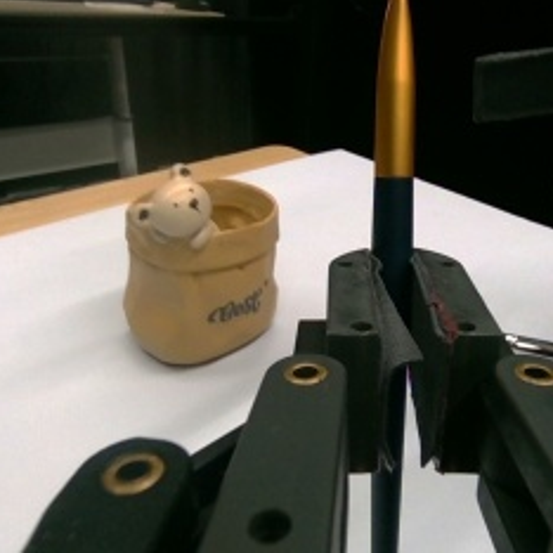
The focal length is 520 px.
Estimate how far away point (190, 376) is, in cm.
26.8
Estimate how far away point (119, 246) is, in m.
0.375
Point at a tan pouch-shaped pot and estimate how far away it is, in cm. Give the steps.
Pixel: (199, 291)
Opposite edges: (131, 269), (273, 273)
Span in pixels = √((273 - 131)² + (273 - 269)²) = 142 px
Physical span ≈ 7.2 cm
Distance = focal length · physical span / span in pixels = 520 · 7.2 / 142 = 26.4 cm
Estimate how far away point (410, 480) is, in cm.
22.6
